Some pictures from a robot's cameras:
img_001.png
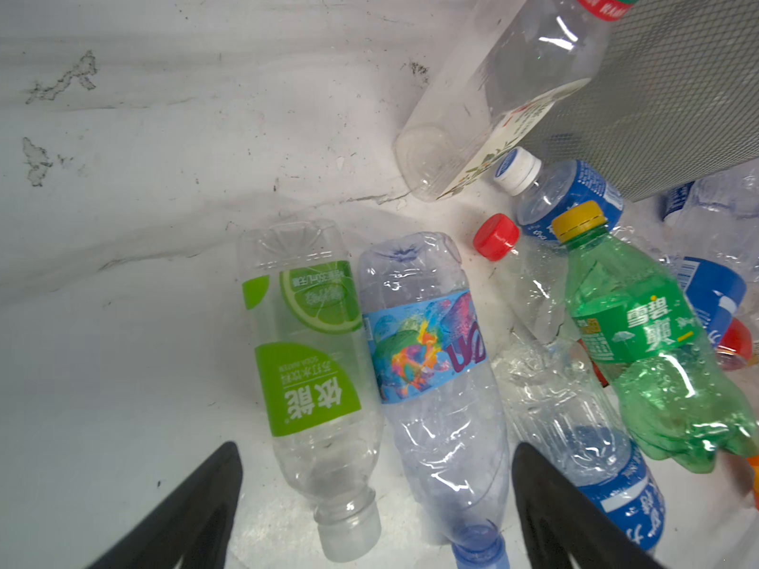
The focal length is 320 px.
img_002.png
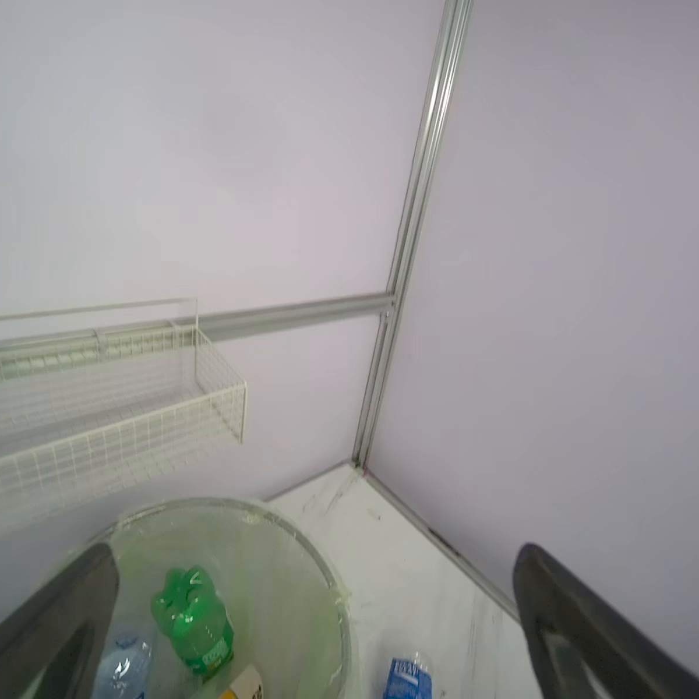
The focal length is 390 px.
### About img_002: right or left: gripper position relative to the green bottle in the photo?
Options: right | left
right

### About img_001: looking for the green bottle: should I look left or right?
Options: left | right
right

